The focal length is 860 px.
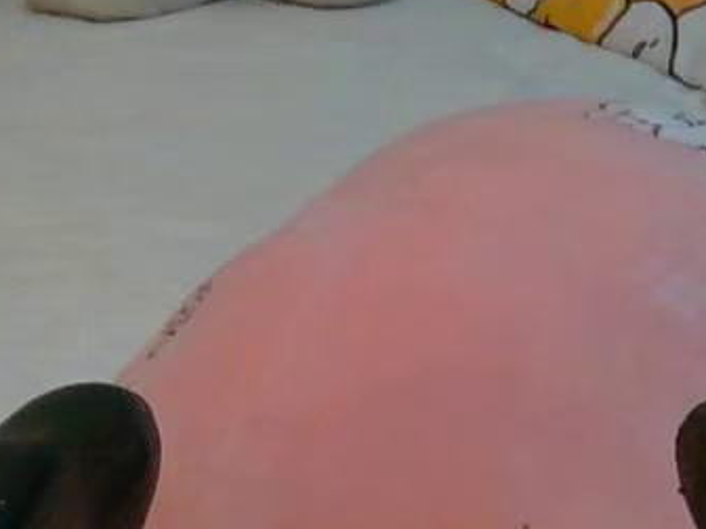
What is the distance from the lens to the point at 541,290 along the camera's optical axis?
0.24 m

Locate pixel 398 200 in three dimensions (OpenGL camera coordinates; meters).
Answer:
(0.015, 0.021, -0.294)

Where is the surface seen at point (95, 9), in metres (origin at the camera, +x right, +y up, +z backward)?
(-0.292, 0.287, -0.999)

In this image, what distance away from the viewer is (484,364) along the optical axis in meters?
0.22

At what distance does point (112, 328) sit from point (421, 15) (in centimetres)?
68.9

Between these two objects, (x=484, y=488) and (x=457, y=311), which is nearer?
(x=484, y=488)

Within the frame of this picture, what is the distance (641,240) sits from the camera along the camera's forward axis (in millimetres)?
270

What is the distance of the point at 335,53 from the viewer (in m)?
0.90

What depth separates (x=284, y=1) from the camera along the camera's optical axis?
42.52 inches

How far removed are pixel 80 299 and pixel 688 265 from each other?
0.34 metres

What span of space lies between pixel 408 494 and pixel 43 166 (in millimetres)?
534

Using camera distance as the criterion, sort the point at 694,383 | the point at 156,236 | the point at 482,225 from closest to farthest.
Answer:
the point at 694,383 → the point at 482,225 → the point at 156,236

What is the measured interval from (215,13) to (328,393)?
0.89 meters

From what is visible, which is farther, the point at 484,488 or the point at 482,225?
the point at 482,225

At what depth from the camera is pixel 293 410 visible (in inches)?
8.61

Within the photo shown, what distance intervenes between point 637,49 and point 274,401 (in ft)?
2.56

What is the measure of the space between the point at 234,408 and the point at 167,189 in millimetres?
417

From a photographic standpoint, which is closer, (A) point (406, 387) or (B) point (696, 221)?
(A) point (406, 387)

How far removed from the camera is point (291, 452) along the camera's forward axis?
210 mm

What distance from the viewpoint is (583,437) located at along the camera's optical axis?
0.21m

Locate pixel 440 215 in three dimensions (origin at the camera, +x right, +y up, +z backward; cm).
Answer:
(2.8, 1.5, -27.7)

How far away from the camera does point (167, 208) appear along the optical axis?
596 mm

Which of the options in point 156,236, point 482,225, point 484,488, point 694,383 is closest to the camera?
point 484,488
